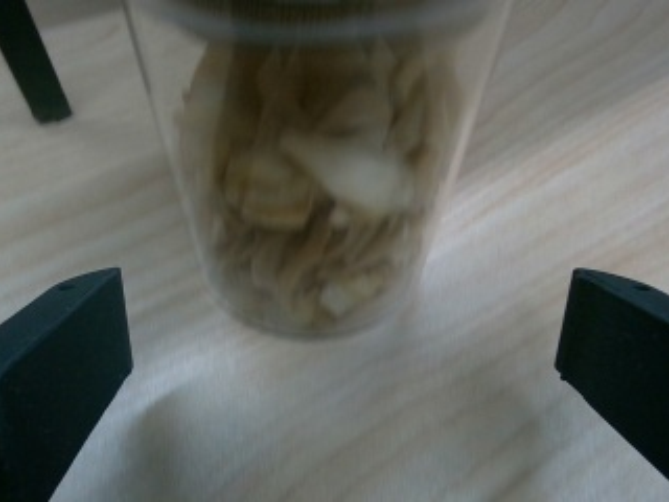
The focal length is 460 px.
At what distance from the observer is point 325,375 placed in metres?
0.115

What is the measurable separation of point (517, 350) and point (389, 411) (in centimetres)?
3.9

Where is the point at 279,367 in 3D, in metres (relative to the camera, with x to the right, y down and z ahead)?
(-0.014, 0.030, 0.115)

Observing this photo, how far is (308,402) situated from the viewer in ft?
0.360

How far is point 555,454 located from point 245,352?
0.252 ft

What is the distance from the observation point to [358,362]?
117mm

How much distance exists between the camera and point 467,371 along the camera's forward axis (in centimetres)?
11.8

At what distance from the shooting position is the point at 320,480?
0.326 ft

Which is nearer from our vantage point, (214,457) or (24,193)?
(214,457)

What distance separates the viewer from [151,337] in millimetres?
117

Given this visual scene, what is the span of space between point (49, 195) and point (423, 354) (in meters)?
0.129

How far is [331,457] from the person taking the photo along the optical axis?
0.103 meters

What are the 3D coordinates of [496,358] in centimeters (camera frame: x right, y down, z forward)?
(4.2, 2.8, 12.1)

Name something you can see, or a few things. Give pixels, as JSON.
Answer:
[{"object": "jar", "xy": [314, 166]}]

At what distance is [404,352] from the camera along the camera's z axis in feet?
0.394

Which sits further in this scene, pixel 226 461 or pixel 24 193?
pixel 24 193
